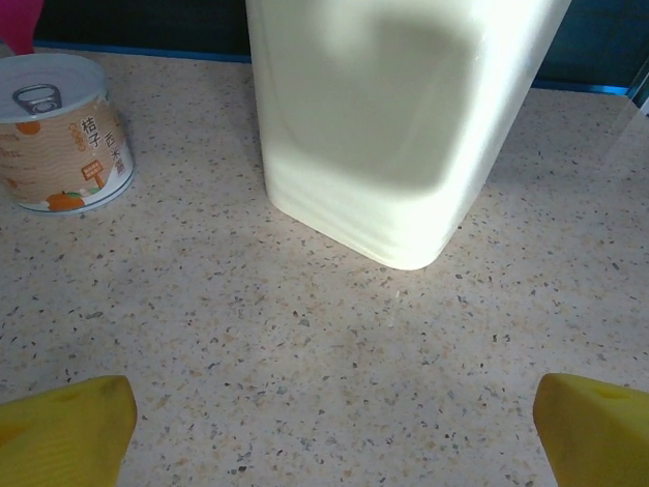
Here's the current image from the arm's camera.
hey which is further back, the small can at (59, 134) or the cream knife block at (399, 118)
the small can

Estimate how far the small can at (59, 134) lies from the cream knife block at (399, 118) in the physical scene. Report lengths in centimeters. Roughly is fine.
17 cm

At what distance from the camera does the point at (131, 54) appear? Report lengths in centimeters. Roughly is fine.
40 cm

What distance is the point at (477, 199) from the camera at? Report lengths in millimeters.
272 mm

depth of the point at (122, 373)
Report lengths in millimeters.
176 mm

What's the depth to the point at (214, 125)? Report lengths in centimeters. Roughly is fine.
31 cm

